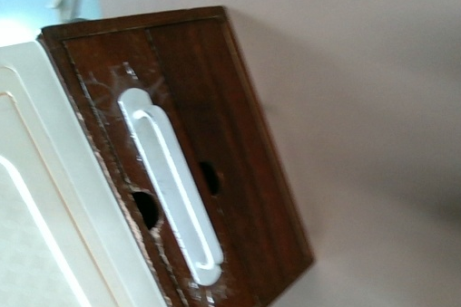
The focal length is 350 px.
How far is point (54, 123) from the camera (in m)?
0.291
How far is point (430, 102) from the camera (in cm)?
29.8
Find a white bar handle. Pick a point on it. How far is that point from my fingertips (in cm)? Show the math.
Where the fingertips would meet: pixel (214, 305), depth ≈ 16.3 cm
White bar handle: pixel (171, 188), depth ≈ 34.2 cm
Forward = object depth - fingertip depth = 34.2 - 16.3 = 17.9 cm
Right of the fingertips ≈ -5.4 cm
Down from the fingertips ≈ -5.6 cm
Straight-line distance = √(forward² + right² + down²) = √(17.9² + (-5.4)² + (-5.6)²) = 19.5 cm
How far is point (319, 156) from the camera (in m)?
0.412
